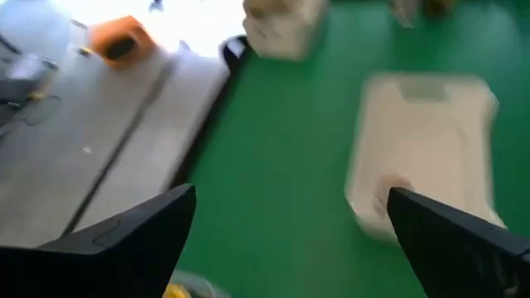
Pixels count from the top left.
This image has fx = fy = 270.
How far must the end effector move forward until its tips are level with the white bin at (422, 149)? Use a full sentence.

The approach-axis offset between the TCP and the white bin at (422, 149) is 25.7 cm.

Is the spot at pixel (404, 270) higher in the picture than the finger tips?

No.

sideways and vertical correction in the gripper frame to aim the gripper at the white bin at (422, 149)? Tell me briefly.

You'd move 20.7 cm to the right and 6.9 cm down.

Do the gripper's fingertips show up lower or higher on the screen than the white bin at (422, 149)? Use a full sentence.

The gripper's fingertips are lower in the photo.

